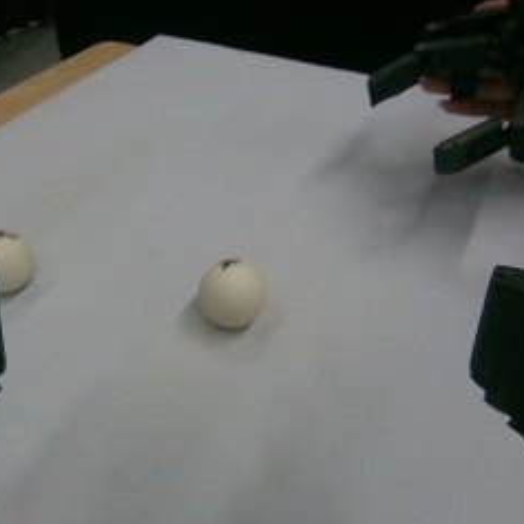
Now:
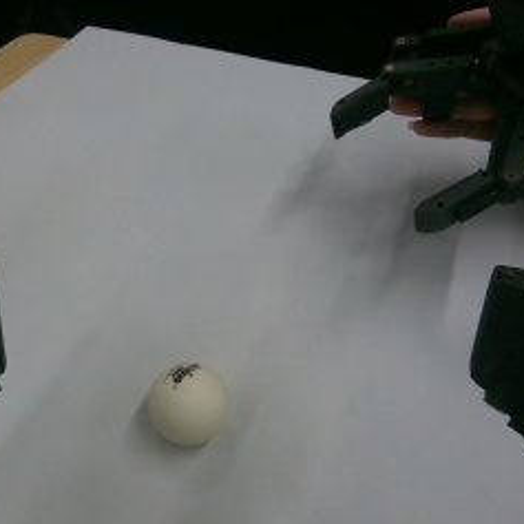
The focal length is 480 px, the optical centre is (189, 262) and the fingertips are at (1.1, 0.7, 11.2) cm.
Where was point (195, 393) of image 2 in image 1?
[240, 275]
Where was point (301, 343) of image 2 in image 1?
[332, 270]
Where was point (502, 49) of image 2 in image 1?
[517, 26]
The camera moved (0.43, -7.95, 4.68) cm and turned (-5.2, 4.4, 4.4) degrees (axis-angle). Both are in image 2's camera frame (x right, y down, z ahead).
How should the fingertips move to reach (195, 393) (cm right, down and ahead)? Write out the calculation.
Same point in image 1: (240, 275)
Lens distortion: small
Corrected for the turn = (240, 275) rotated by (5.2, -4.4, -4.4) degrees = (202, 229)
Shift in y = 229 − 393 = -164 px
Pixels from centre = 229 − 262 = -33 px
Depth = (focal length × move down − pixels from centre × move ahead) ÷ shift = (480 × (-7.95) − (-33) × 4.68) ÷ (-164) = (-3816 − (-154.44)) ÷ (-164) = -3661.56 ÷ (-164) = 22.3 cm
Right of the camera = (x − centre x) × depth ÷ focal length = (195 − 189) × 22.3 ÷ 480 = 0.3 cm
Down from the camera = (y − centre y) × depth ÷ focal length = (393 − 262) × 22.3 ÷ 480 = 6.1 cm
Offset = (right, down, depth) − fingertips = (0.3, 6.1, 22.3) − (1.1, 0.7, 11.2) = (-0.8, 5.4, 11.1) cm
Between the fingers? no
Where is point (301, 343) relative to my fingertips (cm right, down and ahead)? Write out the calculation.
Same point in image 1: (332, 270)
Lens distortion: small
Corrected for the turn = (332, 270) rotated by (5.2, -4.4, -4.4) degrees = (292, 217)
Shift in y = 217 − 343 = -126 px
Pixels from centre = 217 − 262 = -45 px
Depth = (focal length × move down − pixels from centre × move ahead) ÷ shift = (480 × (-7.95) − (-45) × 4.68) ÷ (-126) = (-3816 − (-210.6)) ÷ (-126) = -3605.4 ÷ (-126) = 28.6 cm
Right of the camera = (x − centre x) × depth ÷ focal length = (301 − 189) × 28.6 ÷ 480 = 6.7 cm
Down from the camera = (y − centre y) × depth ÷ focal length = (343 − 262) × 28.6 ÷ 480 = 4.8 cm
Offset = (right, down, depth) − fingertips = (6.7, 4.8, 28.6) − (1.1, 0.7, 11.2) = (5.6, 4.1, 17.4) cm
Between the fingers? no
